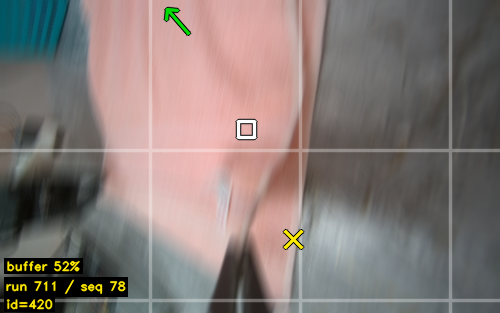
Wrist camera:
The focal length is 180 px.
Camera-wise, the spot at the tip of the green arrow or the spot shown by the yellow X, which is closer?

The spot shown by the yellow X

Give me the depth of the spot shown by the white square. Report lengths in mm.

143 millimeters

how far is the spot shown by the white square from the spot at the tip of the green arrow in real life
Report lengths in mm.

136 millimeters

